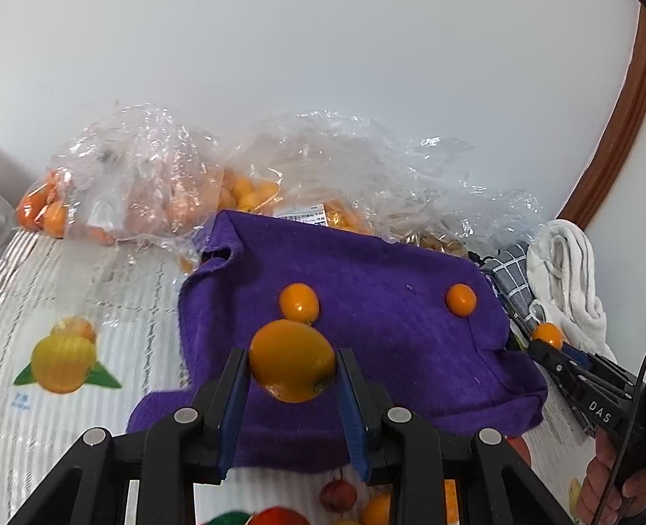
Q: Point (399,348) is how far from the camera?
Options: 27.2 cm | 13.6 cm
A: 27.2 cm
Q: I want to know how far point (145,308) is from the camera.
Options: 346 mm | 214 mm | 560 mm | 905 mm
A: 214 mm
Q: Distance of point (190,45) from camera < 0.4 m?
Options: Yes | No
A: Yes
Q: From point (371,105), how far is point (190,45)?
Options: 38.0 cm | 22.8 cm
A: 22.8 cm
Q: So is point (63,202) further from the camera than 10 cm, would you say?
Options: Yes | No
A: Yes
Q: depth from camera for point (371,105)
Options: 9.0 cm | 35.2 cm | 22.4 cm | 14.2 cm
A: 35.2 cm
